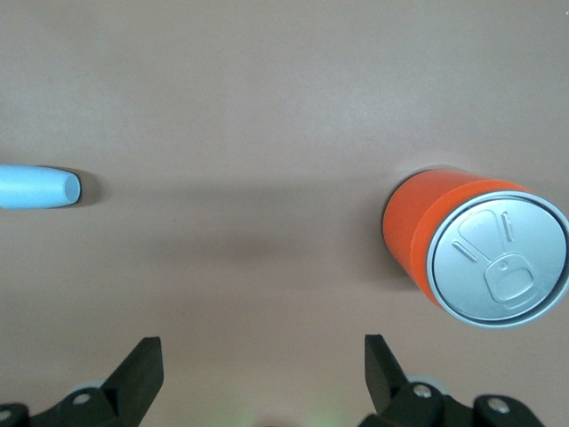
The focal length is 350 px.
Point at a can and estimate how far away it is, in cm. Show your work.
Pixel: (478, 242)
Edges: (461, 319), (492, 179)
Apparent size = √((492 - 461)² + (319 - 179)²) = 143 px
Physical size ≈ 17.0 cm
Depth = focal length · physical size / apparent size = 350 · 17.0 / 143 = 41.6 cm
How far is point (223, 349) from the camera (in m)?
0.66
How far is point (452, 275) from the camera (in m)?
0.40
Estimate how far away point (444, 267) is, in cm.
39.5
